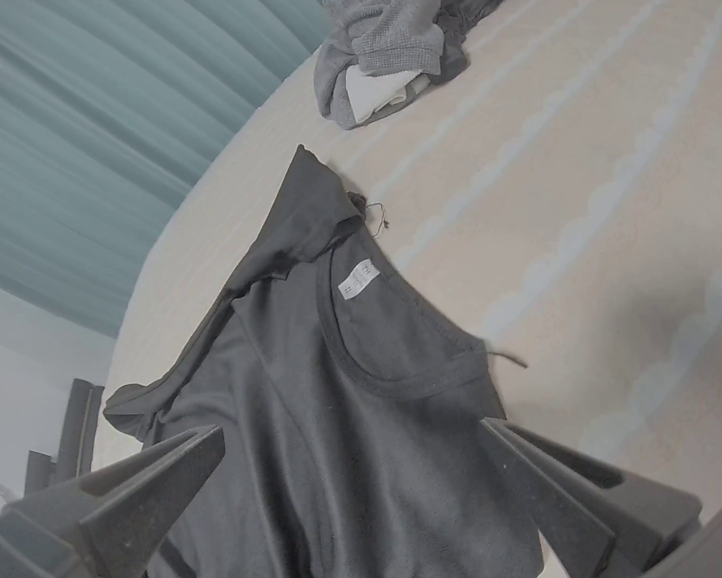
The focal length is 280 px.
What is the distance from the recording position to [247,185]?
1.639 feet

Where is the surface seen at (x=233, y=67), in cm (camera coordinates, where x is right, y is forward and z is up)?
(-60.1, 104.3, 107.2)

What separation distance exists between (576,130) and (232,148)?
3.370 feet

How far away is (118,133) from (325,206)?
1.63m

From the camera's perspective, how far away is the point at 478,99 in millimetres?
212

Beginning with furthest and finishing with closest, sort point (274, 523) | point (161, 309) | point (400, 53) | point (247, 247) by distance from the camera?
1. point (161, 309)
2. point (247, 247)
3. point (400, 53)
4. point (274, 523)

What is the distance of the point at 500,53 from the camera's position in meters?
0.22

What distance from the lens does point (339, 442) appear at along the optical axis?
15.1 centimetres

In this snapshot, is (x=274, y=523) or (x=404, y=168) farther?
(x=404, y=168)

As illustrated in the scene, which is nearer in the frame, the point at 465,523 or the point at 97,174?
the point at 465,523

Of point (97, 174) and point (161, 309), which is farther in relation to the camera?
point (97, 174)

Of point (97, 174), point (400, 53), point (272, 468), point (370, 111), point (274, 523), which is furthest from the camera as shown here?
point (97, 174)

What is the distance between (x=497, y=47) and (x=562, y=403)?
337mm

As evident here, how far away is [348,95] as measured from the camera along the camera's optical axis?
304 millimetres

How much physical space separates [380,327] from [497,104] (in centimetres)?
20.6

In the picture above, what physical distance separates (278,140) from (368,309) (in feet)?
1.60

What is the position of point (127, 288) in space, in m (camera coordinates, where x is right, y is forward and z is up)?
(-1.715, 1.663, 0.003)

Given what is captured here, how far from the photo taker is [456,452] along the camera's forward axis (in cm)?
11.7

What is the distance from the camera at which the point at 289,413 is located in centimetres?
18.6

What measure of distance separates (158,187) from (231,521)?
1.73m

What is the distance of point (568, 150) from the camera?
0.472 ft

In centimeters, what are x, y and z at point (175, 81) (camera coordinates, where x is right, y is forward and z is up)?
(-88.2, 98.3, 100.6)

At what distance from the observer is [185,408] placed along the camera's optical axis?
285 mm
